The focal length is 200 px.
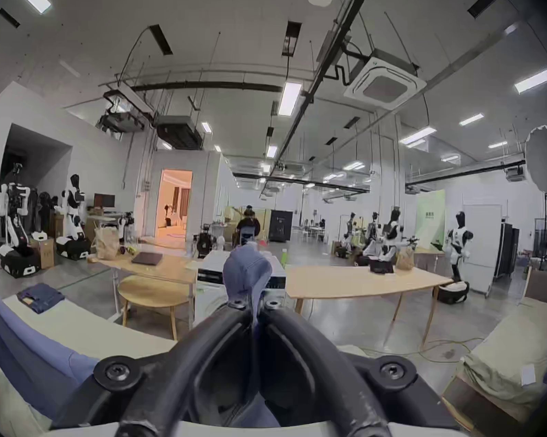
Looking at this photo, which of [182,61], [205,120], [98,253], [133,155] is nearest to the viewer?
[98,253]

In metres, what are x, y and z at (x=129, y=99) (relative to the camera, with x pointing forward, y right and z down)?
(2.839, -3.024, -2.515)

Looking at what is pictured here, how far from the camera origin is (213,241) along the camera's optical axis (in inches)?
101.52

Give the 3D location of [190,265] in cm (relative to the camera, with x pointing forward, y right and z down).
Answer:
(148.9, -67.4, 39.6)

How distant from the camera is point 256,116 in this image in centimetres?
711.0

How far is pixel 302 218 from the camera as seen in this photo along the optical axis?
8227mm

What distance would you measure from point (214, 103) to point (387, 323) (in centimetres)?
781.8

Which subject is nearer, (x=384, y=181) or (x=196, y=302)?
(x=196, y=302)

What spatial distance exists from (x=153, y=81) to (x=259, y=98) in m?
3.600

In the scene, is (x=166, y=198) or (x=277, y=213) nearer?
(x=166, y=198)

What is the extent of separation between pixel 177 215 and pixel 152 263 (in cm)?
518.1

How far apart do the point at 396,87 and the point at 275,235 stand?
262.57 inches

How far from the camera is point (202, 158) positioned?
580.2 cm

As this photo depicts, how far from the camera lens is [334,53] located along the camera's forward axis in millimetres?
2081

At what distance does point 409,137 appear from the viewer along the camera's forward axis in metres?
3.795

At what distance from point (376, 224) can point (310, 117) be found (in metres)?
4.790

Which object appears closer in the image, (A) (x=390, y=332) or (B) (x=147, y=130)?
(A) (x=390, y=332)

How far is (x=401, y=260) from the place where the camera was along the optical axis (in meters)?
1.881

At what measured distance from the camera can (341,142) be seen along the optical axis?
859.3 cm

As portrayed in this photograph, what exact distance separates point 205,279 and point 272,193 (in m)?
7.089

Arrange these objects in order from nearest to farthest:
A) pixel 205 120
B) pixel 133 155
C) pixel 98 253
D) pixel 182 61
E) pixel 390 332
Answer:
1. pixel 98 253
2. pixel 390 332
3. pixel 182 61
4. pixel 133 155
5. pixel 205 120

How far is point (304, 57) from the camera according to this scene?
12.323 feet

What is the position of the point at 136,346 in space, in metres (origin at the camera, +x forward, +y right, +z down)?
(0.608, -0.590, 0.593)
